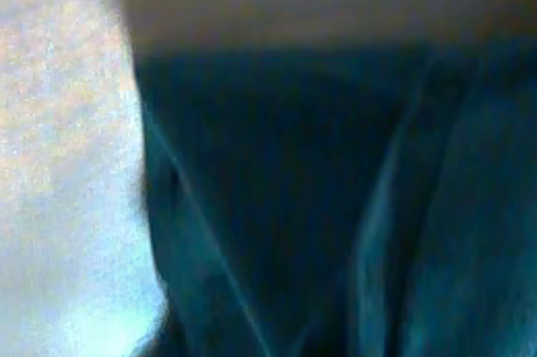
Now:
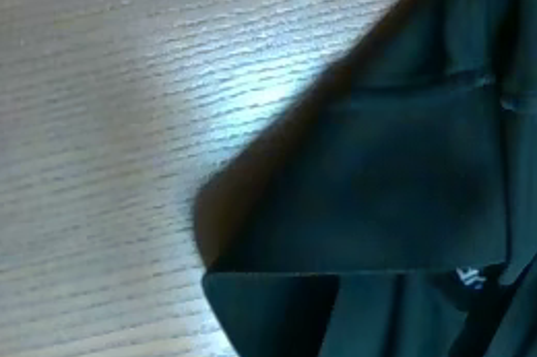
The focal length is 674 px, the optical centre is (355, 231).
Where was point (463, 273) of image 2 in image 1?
out of view
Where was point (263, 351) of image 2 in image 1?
out of view
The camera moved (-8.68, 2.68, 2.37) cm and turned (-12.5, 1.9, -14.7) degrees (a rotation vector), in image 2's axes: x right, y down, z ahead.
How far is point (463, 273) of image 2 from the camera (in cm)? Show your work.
Match in image 1: out of view, so can't triangulate
Estimated depth ≈ 23.7 cm
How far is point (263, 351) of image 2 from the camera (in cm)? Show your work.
Match in image 1: out of view, so can't triangulate
Estimated depth ≈ 27.1 cm
